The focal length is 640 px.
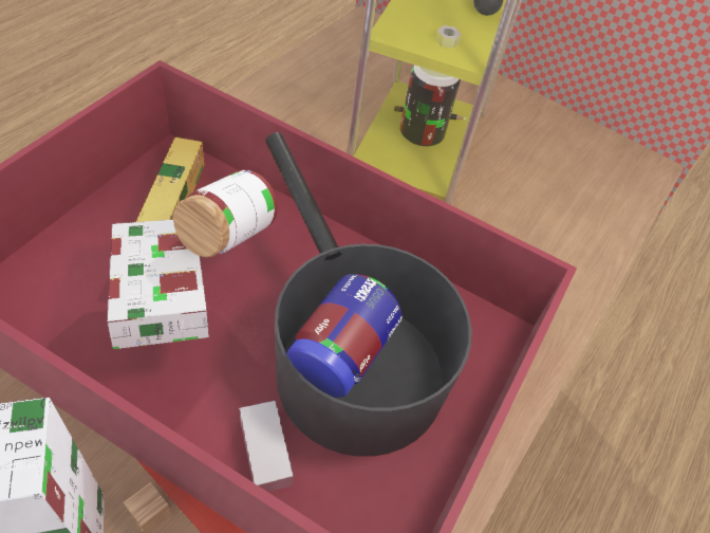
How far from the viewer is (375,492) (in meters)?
0.659

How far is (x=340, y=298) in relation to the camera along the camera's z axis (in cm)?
62.0

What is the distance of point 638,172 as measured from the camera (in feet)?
3.364

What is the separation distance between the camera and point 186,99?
0.880 m

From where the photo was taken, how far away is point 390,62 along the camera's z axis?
1.134 metres

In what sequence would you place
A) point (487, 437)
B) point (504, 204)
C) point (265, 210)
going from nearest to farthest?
point (487, 437) < point (265, 210) < point (504, 204)

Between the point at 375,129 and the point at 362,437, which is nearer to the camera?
the point at 362,437

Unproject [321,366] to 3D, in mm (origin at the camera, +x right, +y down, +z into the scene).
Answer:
(-30, 91, 589)

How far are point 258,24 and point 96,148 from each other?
1776 mm

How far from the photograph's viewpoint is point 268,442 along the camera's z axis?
0.651 metres

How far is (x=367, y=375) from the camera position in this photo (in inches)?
28.98

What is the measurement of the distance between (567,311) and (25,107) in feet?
6.003

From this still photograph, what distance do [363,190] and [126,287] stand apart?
31.1 centimetres

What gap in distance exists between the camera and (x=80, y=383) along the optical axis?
0.575m

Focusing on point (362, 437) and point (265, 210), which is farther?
point (265, 210)

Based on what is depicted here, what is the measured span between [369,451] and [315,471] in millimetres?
59

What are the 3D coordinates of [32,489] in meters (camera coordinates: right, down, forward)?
(-0.211, 0.146, 0.432)

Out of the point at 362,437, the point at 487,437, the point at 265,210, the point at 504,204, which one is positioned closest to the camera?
the point at 487,437

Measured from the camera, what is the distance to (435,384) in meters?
0.739

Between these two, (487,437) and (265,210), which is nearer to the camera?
(487,437)

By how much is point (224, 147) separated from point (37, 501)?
56.8cm

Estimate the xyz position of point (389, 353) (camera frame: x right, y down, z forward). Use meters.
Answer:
(0.041, 0.103, 0.757)

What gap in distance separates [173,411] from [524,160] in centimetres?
64.8
